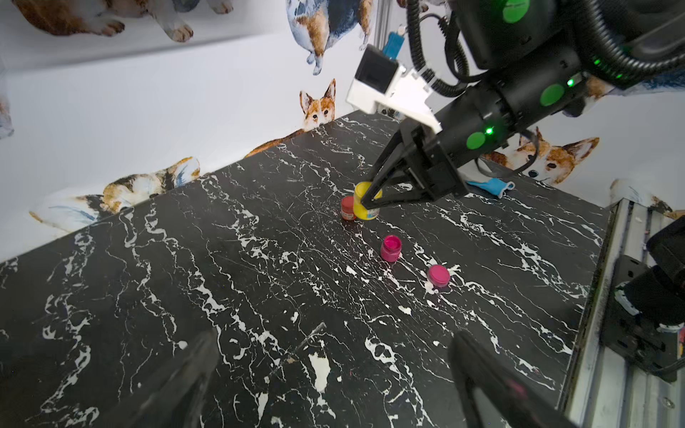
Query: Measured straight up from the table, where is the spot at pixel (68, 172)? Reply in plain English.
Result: Its height is 7.7 centimeters.
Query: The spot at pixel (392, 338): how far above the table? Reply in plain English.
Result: Its height is 0.0 centimeters.
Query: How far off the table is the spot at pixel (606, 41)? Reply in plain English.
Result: Its height is 31.9 centimeters.
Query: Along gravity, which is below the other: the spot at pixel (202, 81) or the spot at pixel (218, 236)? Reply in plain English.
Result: The spot at pixel (218, 236) is lower.
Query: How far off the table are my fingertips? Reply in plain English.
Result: The drop is 24.7 centimeters.
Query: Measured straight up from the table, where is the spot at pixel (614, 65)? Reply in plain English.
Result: Its height is 30.9 centimeters.
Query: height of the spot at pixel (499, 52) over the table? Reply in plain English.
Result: It's 30.9 centimeters up.
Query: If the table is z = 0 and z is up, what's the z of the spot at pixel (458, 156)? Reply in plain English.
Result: It's 23.5 centimeters up.
